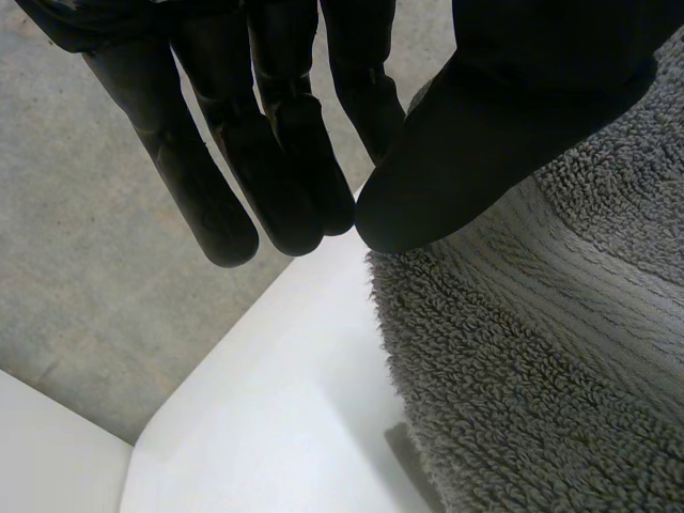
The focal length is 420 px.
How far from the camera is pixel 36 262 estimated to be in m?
0.491

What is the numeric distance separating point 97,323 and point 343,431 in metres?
0.393

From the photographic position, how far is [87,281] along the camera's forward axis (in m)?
0.512

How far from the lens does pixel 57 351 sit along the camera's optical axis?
1.689ft

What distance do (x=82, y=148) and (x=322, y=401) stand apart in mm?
409

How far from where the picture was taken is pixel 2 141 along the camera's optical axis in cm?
46.1

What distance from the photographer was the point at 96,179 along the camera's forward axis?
496 millimetres

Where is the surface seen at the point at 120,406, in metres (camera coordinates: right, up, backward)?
(-0.295, -0.194, -0.550)

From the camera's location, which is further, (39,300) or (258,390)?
(39,300)

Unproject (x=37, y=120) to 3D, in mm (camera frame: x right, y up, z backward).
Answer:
(-344, 158, -468)

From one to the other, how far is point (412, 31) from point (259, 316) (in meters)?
0.452

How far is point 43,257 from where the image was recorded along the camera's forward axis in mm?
492

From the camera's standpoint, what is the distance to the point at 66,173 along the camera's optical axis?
1.594 ft

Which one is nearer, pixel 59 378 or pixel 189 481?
pixel 189 481

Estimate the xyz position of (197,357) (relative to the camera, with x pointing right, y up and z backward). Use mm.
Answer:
(-199, -133, -570)

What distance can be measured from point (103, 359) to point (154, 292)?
0.353 feet

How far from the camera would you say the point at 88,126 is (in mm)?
484

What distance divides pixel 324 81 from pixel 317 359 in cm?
38.1

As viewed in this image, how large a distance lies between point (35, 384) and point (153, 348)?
0.139 m

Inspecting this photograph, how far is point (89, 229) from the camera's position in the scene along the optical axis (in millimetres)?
503
